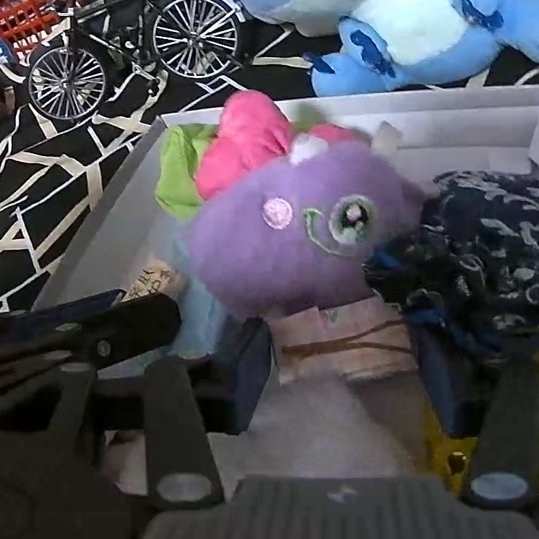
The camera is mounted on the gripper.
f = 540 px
Operator: With columns numbered from the left edge, is the column shift that would bring the navy patterned cloth at 501,259 to the centre positive or negative?
(A) positive
(B) negative
Robot: B
Operator: Would it be wrong to say the navy patterned cloth at 501,259 is in the right half of the picture?
(A) yes
(B) no
Robot: B
